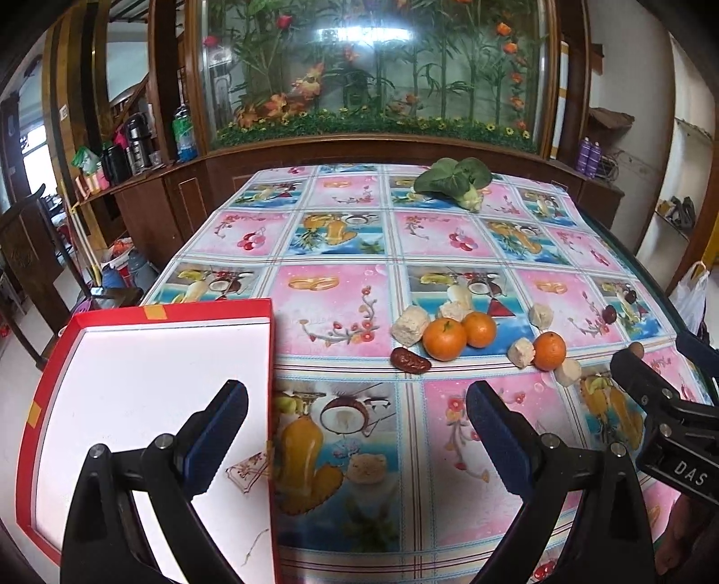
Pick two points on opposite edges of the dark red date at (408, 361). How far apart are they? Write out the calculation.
True size: about 3.0 cm
Opposite edges: (391, 353), (426, 371)
Apparent size = sqrt((426 - 391)^2 + (371 - 353)^2) = 39 px
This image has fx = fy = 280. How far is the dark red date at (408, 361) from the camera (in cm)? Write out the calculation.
Depth = focal length * true size / apparent size = 280 * 3.0 / 39 = 21.5 cm
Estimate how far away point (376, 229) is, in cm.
37.2
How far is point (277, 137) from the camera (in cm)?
110.5
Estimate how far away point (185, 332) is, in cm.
22.2
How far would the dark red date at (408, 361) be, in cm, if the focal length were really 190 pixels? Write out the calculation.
Depth = focal length * true size / apparent size = 190 * 3.0 / 39 = 14.6 cm
